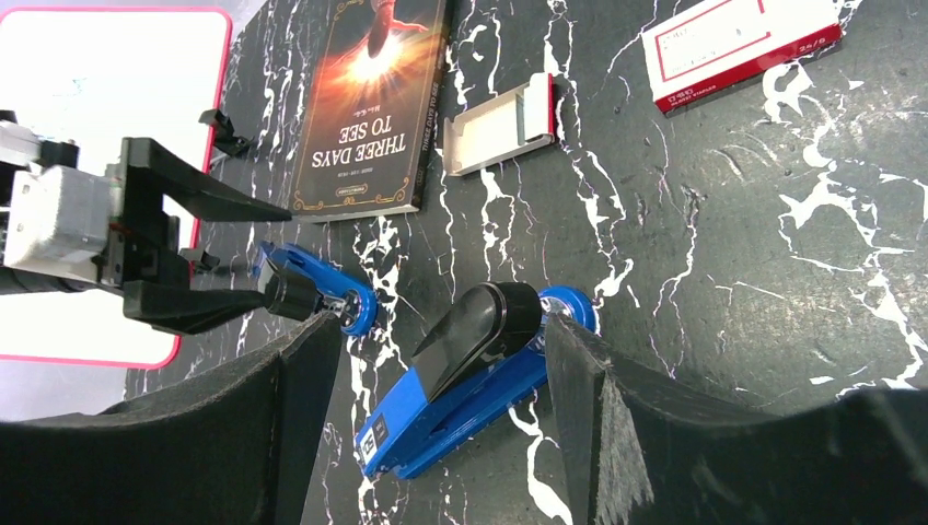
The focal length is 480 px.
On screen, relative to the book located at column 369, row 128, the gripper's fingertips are lower.
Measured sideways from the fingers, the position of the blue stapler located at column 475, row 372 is 13 mm to the right.
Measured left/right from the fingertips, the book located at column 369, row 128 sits 64 mm to the left.
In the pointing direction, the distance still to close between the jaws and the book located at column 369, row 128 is 241 mm.
